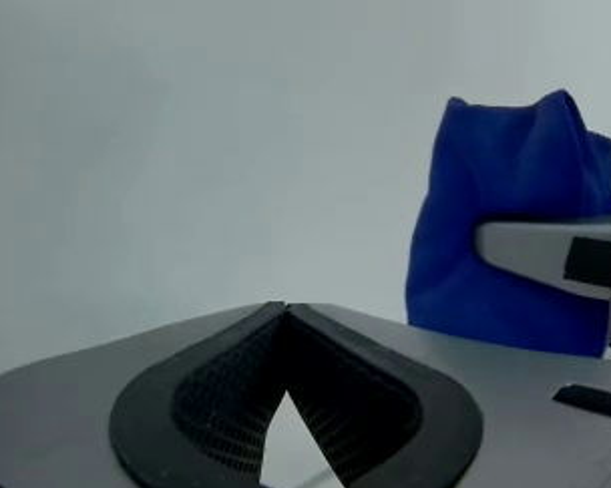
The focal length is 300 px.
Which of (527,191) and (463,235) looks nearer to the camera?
(527,191)

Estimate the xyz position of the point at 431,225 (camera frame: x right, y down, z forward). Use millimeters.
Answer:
(79, -9, 188)

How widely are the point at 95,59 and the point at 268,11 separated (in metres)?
0.176

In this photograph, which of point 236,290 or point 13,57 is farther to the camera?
point 236,290

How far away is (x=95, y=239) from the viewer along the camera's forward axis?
0.990ft

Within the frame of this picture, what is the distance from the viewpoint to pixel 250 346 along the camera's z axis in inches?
3.70

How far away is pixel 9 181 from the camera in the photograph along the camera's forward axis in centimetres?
22.2

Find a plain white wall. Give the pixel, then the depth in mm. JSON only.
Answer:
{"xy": [131, 7], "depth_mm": 184}

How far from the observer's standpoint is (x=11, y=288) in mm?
285

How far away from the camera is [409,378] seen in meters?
0.073

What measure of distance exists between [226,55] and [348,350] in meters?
0.281

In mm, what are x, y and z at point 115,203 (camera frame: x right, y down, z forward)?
(-203, -34, 289)

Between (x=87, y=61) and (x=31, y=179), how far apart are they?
0.136 m

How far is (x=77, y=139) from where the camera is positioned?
0.761 ft

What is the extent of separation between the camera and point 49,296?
315 millimetres

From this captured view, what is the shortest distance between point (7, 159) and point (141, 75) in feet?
0.537

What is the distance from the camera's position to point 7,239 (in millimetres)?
252

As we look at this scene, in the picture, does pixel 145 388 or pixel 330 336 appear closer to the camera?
pixel 145 388
